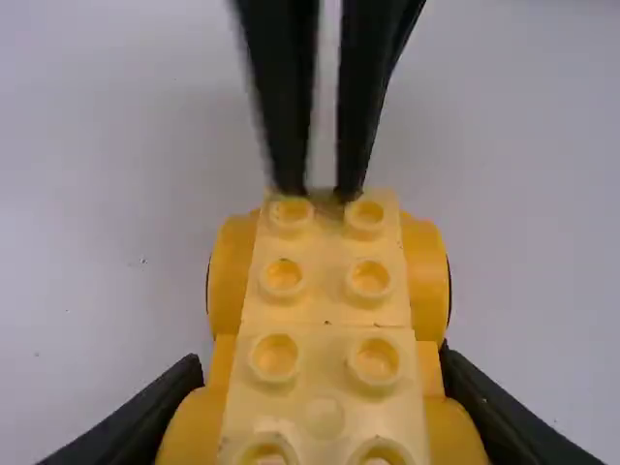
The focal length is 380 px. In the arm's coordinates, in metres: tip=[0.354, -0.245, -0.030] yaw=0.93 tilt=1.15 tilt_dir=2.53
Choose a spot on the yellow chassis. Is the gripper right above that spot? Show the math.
Yellow chassis: at (325, 334)
Where the gripper would land: (320, 373)
Offset right in the picture ≈ 0.004 m
Offset up in the picture ≈ -0.006 m, after correcting for the viewing angle (in raw pixels, the point is above the landing spot)
Picture right, in the arm's axes = (cos(yaw), sin(yaw)) = (cos(0.93), sin(0.93)) = (0.598, 0.802)
Picture up, in the arm's axes = (-sin(yaw), cos(yaw)) = (-0.802, 0.598)
Move = offset right · picture right + offset up · picture up = 0.004 · (0.598, 0.802) + (-0.006) · (-0.802, 0.598) = (0.007, 0.000) m
Target = tip + move = (0.354, -0.245) + (0.007, 0.000) = (0.361, -0.245) m
Distance to move = √(0.007² + 0.000²) = 0.007 m
Lined up (within 0.02 m)? 0.007 < 0.02, so yes
